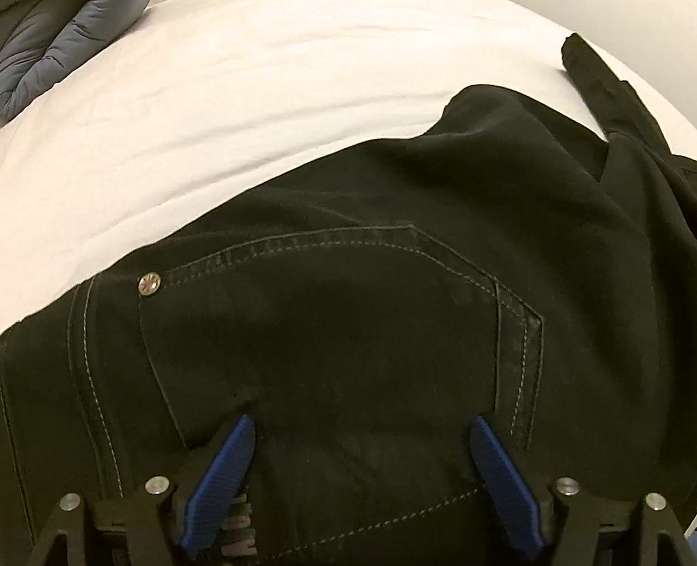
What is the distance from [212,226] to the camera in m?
0.17

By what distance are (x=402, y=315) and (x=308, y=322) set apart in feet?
0.13

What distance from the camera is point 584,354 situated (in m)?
0.14

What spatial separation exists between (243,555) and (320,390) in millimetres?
74

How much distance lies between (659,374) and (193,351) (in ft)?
0.76

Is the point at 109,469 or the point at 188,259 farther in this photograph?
the point at 188,259

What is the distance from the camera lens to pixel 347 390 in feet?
0.42

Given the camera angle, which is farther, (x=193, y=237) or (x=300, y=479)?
(x=193, y=237)

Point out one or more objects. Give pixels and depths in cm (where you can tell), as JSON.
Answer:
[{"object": "black pants", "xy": [417, 282], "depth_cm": 14.9}, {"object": "folded grey-blue quilted comforter", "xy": [44, 32]}, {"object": "white bed", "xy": [194, 122]}]

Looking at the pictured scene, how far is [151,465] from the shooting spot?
0.355ft

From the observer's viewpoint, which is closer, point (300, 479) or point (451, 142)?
point (300, 479)

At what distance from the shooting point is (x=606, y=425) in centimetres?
11.5

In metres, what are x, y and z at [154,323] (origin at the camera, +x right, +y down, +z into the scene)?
(-0.087, 0.016, 0.135)

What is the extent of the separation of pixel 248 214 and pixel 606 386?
19.8cm

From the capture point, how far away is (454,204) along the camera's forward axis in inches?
7.11

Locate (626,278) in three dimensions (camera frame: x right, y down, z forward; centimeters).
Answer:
(15.2, -0.8, 14.3)

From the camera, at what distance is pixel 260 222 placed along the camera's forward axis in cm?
16.2

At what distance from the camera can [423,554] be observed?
93mm
